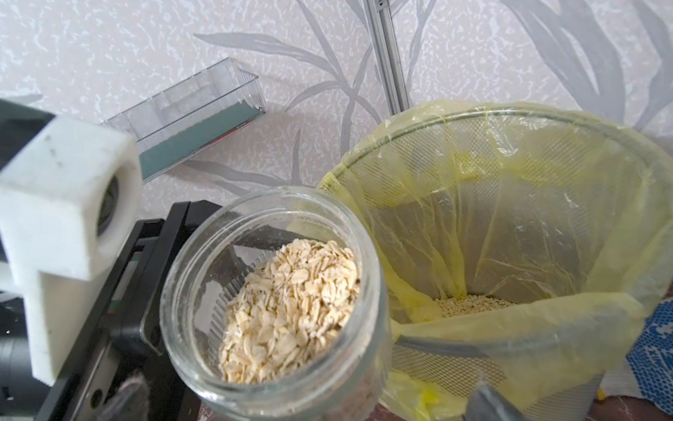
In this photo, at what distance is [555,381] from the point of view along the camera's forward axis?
0.617 ft

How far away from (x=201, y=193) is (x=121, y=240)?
549 millimetres

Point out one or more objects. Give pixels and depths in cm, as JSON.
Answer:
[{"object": "bin", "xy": [503, 115], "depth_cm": 34.1}]

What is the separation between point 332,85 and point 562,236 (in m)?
0.475

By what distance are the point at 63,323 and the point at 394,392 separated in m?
0.230

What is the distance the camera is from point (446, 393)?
22.9cm

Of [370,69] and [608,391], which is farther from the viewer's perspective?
[370,69]

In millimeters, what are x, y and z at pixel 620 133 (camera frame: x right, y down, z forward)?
(209, -53, 265)

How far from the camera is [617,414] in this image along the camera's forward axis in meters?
0.376

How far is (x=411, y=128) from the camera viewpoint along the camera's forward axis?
377 millimetres

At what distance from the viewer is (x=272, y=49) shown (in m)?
0.580

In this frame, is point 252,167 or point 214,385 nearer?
point 214,385

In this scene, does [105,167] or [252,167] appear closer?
[105,167]

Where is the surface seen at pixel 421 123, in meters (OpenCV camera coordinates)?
(0.092, -0.090, 0.375)

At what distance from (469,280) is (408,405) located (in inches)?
10.80

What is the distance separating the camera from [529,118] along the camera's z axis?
0.325 meters

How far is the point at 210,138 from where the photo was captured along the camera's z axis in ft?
1.535

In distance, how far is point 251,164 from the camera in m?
0.632
